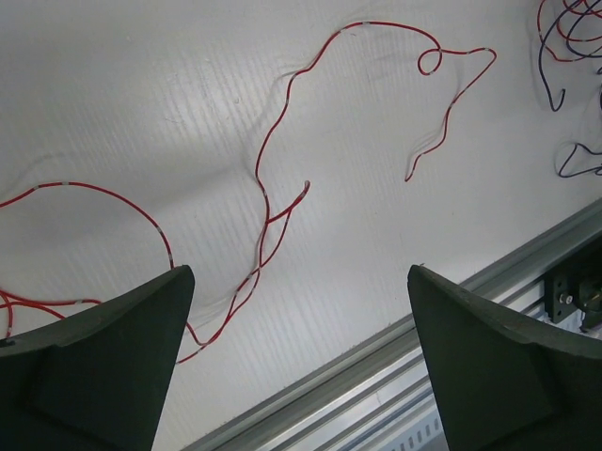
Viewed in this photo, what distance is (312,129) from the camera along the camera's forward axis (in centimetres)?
22.9

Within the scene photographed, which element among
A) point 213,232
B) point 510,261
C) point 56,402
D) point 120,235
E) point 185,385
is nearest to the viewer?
point 56,402

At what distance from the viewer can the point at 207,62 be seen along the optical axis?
193 millimetres

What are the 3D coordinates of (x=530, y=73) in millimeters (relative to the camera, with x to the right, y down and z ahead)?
(183, -127, 294)

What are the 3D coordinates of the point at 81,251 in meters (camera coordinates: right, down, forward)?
(-0.118, 0.011, 0.194)

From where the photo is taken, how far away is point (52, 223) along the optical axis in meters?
0.18

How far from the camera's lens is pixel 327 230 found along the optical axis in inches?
10.08

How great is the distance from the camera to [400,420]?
0.35 m

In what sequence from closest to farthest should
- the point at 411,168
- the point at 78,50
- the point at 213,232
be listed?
the point at 78,50, the point at 213,232, the point at 411,168

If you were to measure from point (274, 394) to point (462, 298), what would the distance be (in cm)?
21.4

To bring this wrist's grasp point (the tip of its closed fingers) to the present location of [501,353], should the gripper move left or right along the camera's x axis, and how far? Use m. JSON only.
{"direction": "right", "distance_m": 0.045}

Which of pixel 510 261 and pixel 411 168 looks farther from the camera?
pixel 510 261

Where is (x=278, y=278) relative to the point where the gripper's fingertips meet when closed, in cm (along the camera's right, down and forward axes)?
(-1.5, 1.5, 10.1)

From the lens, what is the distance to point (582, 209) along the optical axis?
1.263 feet

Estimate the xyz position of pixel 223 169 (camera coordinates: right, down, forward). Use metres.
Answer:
(-0.046, -0.036, 0.213)

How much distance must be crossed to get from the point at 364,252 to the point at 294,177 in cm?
8.2

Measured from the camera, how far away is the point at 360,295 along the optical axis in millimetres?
286

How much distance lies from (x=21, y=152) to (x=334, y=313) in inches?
8.45

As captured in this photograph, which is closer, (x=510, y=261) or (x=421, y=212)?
(x=421, y=212)

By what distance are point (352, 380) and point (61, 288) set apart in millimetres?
226

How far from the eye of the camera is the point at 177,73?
0.621 feet

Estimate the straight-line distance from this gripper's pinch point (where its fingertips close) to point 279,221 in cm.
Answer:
9.3

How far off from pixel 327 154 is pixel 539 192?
23.2cm

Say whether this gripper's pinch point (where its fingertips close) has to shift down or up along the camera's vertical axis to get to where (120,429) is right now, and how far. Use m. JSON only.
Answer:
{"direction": "down", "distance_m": 0.033}

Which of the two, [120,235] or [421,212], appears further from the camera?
[421,212]

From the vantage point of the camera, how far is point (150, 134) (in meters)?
0.19

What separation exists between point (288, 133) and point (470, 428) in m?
0.18
